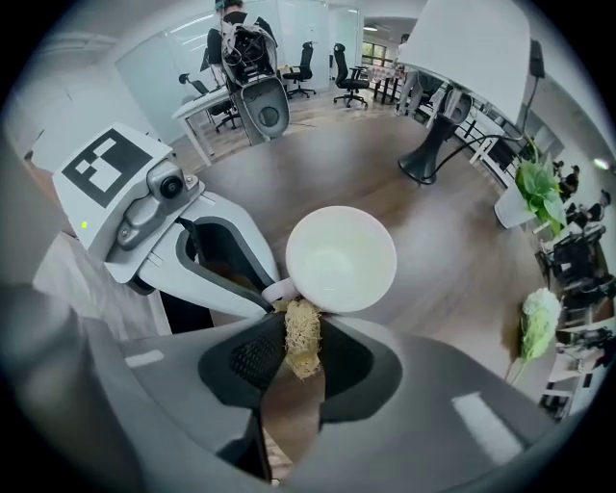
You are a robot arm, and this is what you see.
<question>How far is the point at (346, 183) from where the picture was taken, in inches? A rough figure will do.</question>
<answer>10in</answer>
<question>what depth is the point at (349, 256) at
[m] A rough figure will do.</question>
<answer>0.11m</answer>
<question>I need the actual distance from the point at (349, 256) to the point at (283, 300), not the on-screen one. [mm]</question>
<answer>61mm</answer>
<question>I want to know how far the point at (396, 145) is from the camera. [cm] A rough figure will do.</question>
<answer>30cm</answer>
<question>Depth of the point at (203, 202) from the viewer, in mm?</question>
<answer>106mm</answer>
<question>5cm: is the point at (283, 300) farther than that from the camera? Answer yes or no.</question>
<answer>yes</answer>
